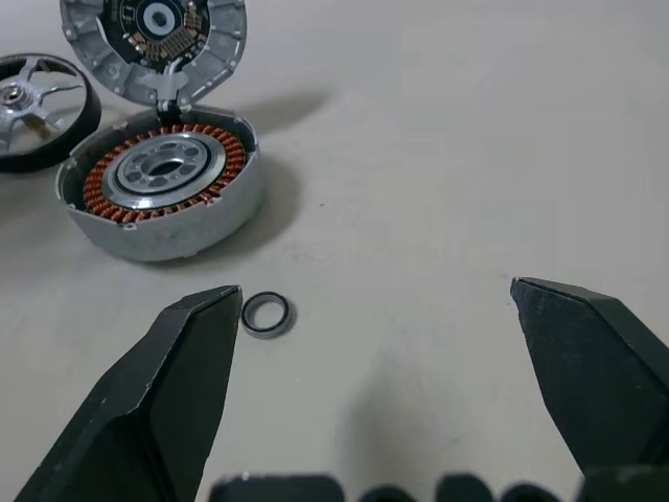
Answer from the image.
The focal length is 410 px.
Is it more than 30 cm from the camera to pixel (159, 226)?
no
What's the distance from my viewpoint to pixel (293, 164)?
23.1 cm
how far away is pixel (425, 318) from the camera in this shot
16.2 cm
Is pixel (227, 39) further away from the camera than pixel (87, 307)?
yes
Is pixel (218, 305) in excess of 20 cm from the lens?
no
Let me know the depth of pixel (328, 117).
25.9 cm
